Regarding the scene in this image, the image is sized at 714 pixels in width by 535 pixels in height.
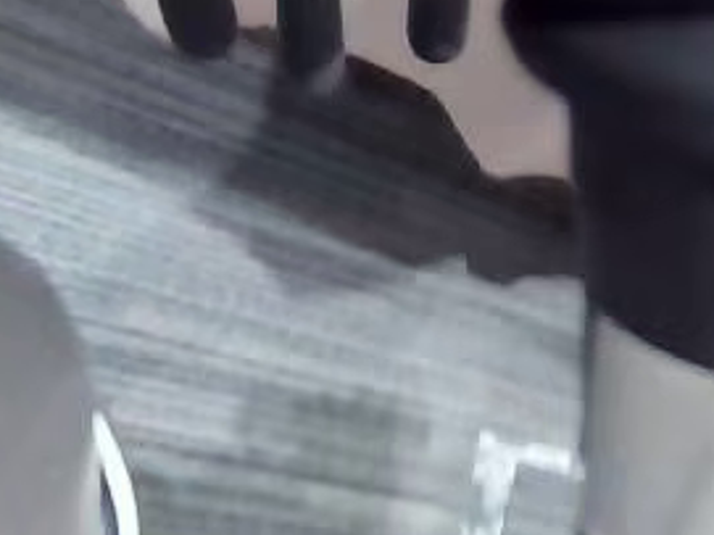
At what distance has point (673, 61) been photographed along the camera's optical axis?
61mm

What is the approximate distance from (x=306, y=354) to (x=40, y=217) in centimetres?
22.1

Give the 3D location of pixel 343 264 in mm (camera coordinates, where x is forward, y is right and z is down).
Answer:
(657, -10, -4)

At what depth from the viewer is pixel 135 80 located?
588 millimetres

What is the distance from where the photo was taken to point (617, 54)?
0.063 m

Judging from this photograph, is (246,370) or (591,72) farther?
(246,370)

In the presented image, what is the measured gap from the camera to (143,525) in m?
0.585

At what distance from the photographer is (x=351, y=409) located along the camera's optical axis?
0.656 meters

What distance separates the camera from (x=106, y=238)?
57.6 centimetres

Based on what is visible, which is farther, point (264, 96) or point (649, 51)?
point (264, 96)

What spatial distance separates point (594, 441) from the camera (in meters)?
0.089

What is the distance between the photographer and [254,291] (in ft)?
2.045

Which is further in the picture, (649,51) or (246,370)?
(246,370)

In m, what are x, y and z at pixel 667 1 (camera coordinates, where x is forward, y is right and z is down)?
(0.060, 0.025, -0.021)

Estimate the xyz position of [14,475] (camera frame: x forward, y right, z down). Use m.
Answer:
(0.161, -0.064, 0.039)

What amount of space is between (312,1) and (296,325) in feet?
1.596

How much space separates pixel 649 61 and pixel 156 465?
57.1 centimetres

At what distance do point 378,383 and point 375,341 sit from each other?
0.034 m

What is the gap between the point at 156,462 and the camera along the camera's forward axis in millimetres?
588

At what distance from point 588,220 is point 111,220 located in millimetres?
538

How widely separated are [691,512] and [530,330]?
66.3 centimetres
